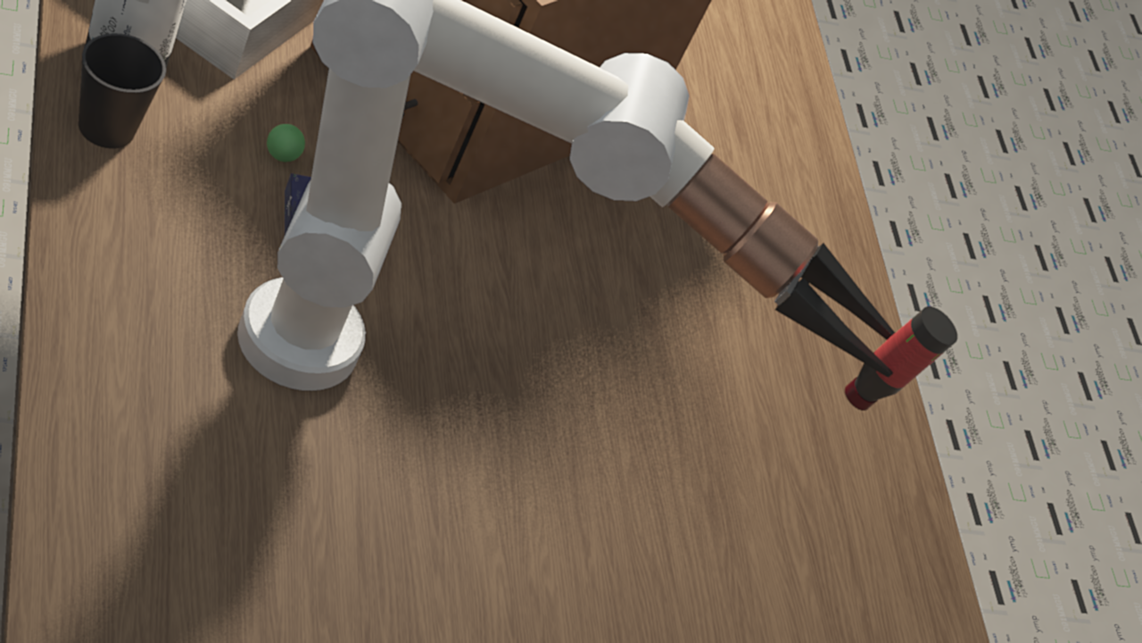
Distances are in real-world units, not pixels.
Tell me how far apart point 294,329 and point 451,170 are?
13.37 inches

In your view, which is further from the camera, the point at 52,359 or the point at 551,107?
the point at 52,359

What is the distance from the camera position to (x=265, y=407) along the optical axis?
2084mm

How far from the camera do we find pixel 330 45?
1819mm

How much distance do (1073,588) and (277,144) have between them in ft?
6.183

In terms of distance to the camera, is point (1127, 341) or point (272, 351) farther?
point (1127, 341)

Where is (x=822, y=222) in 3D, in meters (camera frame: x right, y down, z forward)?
(0.293, -0.115, 2.543)

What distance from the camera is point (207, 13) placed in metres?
2.330

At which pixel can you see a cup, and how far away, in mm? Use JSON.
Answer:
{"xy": [117, 87], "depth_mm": 2158}

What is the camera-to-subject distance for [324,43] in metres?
1.819

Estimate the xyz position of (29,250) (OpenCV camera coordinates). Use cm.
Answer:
(-52.3, -6.9, 211.0)

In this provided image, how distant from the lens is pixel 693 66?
2652 millimetres

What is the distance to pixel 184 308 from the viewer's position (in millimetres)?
2129

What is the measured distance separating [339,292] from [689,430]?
0.435 metres

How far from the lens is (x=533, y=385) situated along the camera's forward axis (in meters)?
2.221

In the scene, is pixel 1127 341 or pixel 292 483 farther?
pixel 1127 341

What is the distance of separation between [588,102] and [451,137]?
40.8 centimetres

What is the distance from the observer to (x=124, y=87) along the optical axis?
2.248m
